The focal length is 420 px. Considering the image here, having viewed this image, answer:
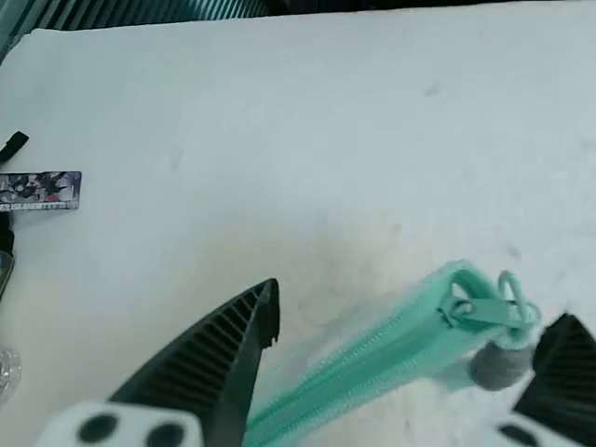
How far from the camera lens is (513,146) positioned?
1.141ft

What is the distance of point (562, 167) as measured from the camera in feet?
1.08

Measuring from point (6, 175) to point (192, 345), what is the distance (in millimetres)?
519

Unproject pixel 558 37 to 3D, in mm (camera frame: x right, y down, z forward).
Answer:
(219, -163, 367)

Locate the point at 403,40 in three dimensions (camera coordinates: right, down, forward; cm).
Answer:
(9.5, -18.1, 41.7)

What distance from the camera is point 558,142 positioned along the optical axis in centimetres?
33.8

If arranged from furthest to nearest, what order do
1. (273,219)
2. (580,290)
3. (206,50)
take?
(206,50) > (273,219) > (580,290)

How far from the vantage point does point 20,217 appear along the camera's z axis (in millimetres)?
500

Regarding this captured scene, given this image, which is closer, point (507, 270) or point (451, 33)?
point (507, 270)

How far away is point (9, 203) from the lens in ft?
1.54

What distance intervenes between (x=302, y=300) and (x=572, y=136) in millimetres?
256

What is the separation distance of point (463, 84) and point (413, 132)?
0.06m

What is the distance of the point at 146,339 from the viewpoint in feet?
1.30

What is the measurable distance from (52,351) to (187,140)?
256 millimetres

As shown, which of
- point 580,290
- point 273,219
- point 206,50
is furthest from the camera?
point 206,50

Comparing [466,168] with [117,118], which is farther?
[117,118]

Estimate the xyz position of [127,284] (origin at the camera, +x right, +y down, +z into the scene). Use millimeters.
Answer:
(-181, 61, 423)

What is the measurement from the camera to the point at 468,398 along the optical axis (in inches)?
11.80

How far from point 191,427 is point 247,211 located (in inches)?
13.37

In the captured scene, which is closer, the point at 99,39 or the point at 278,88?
the point at 278,88

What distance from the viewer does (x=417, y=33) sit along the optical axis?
1.358 ft

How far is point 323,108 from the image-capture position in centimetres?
42.1

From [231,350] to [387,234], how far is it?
27.1cm
